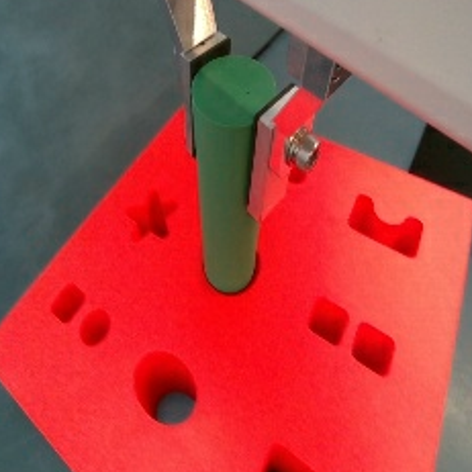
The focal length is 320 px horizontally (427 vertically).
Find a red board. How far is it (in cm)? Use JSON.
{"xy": [329, 370], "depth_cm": 16.5}
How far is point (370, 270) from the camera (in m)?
0.190
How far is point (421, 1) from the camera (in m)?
0.056
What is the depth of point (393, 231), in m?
0.208
